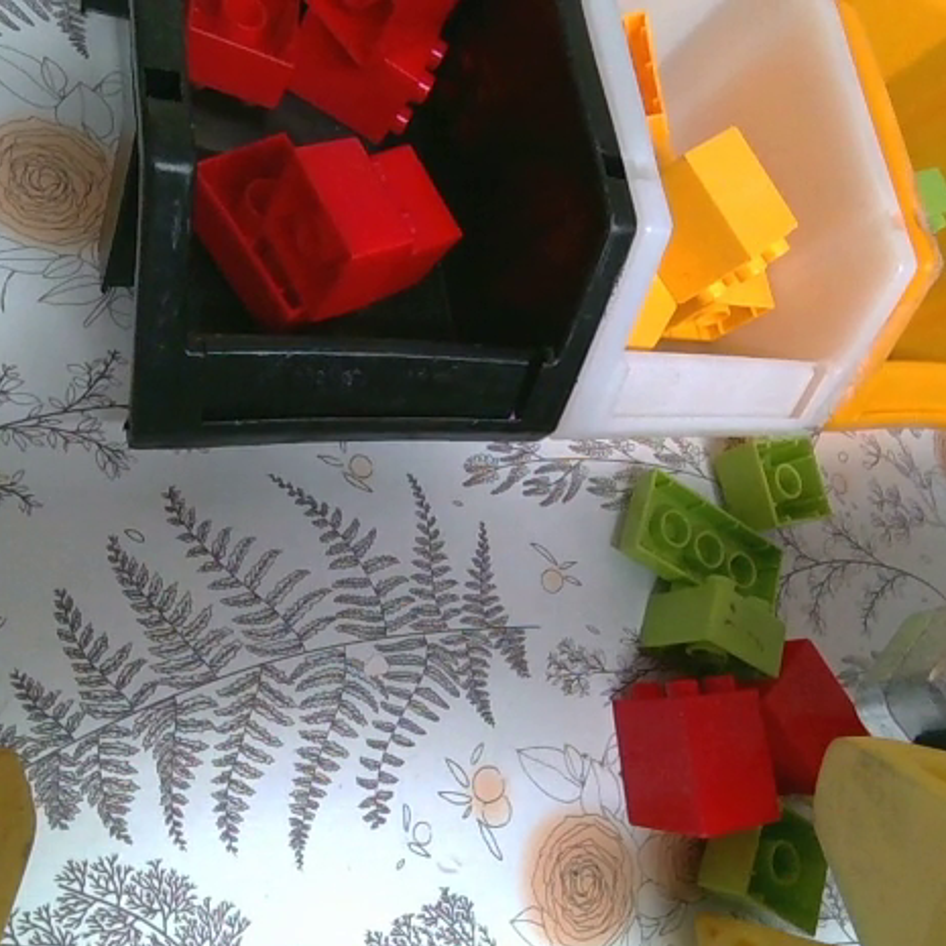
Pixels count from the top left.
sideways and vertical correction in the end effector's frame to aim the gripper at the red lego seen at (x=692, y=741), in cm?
right 8.0, down 9.3
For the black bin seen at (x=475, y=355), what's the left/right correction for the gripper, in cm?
right 1.5
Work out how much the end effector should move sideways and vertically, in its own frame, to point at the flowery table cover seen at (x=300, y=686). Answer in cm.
left 3.1, down 6.8
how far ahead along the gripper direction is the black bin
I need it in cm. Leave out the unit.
13.5
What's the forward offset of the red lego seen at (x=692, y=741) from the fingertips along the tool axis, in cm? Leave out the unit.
10.4
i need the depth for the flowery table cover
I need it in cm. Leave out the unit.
21.2
